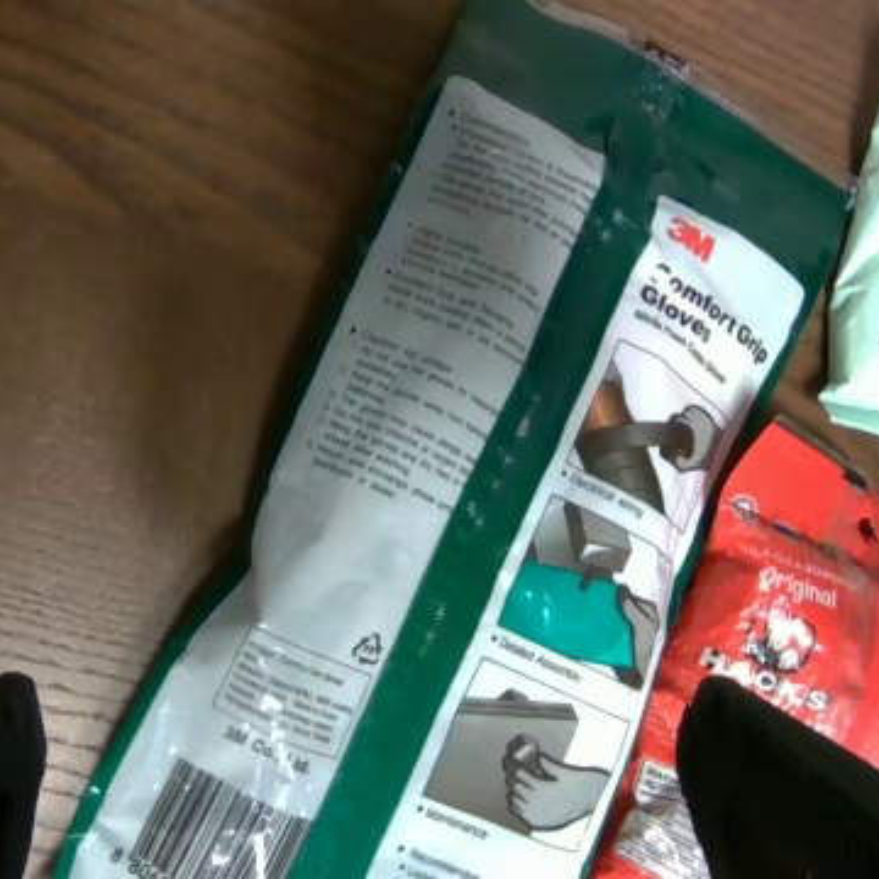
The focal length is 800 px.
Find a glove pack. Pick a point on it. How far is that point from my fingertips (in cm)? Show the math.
Where the fingertips would meet: pixel (344, 721), depth: about 9.5 cm
Glove pack: pixel (496, 491), depth: about 20.1 cm
Ahead = object depth - fingertip depth = 20.1 - 9.5 = 10.6 cm
Right of the fingertips: about 3.8 cm
Down from the fingertips: about -2.1 cm
Distance = sqrt(ahead^2 + right^2 + down^2) = sqrt(10.6^2 + 3.8^2 + (-2.1)^2) = 11.5 cm
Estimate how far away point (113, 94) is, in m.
0.217
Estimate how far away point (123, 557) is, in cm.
21.5
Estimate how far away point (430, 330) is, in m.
0.201
